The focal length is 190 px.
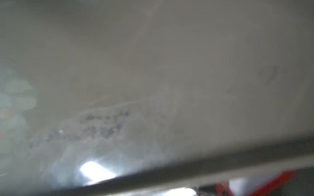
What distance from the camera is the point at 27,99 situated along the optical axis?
2.84 inches

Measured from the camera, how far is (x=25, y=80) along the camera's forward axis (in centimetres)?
7.2

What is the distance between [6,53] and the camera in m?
0.07

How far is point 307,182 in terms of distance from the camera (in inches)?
3.41

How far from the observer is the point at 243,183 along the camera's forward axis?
3.92 inches

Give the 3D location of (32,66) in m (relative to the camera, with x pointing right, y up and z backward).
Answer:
(-0.041, 0.010, -0.072)

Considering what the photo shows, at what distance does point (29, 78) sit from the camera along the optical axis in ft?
0.24

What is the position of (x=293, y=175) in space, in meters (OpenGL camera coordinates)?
(0.075, -0.040, -0.089)

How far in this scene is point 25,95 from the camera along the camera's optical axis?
2.84 inches

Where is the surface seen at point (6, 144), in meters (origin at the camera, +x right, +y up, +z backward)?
(-0.051, -0.015, -0.075)

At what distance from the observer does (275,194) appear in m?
0.09

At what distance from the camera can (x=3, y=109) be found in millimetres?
75
